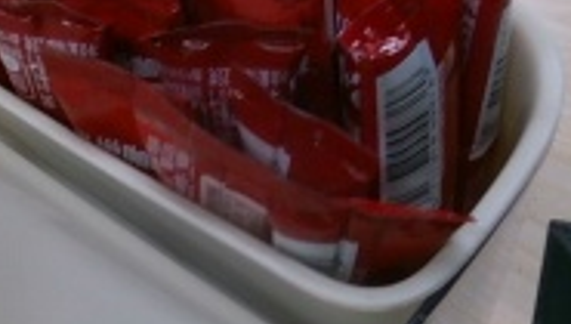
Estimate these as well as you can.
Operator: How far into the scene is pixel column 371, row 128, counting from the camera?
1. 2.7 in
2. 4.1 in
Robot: 2
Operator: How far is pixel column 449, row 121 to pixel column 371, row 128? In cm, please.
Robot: 1.9 cm
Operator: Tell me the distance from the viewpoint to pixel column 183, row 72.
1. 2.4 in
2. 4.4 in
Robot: 2
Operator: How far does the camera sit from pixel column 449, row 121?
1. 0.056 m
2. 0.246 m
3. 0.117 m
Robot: 3
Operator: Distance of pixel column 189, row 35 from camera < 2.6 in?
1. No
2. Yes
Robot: 1
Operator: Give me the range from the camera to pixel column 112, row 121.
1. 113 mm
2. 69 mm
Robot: 1
